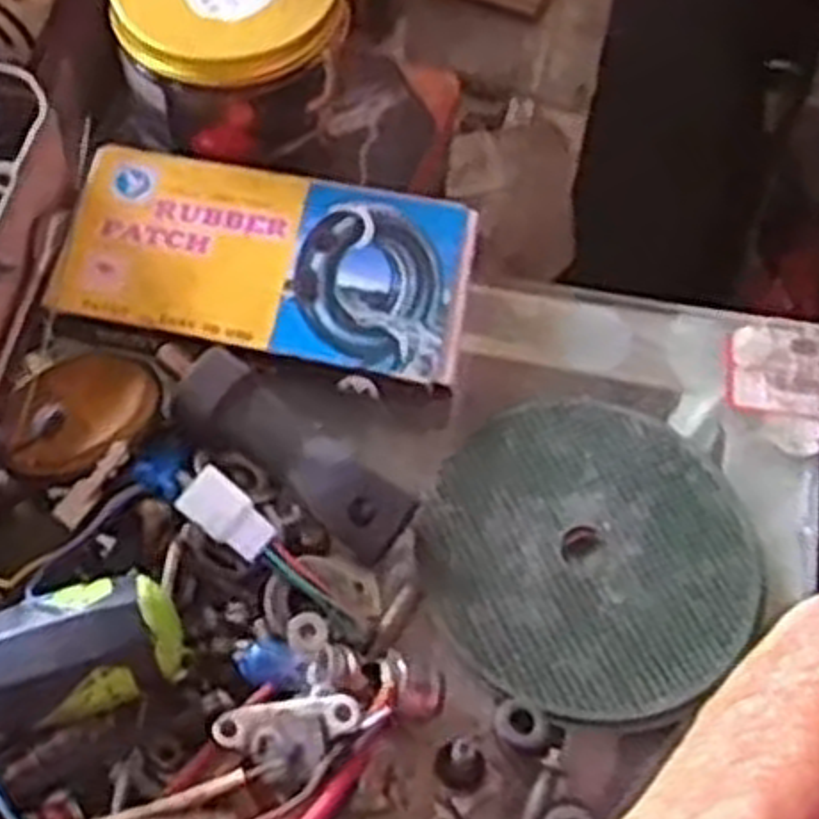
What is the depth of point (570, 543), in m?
0.401
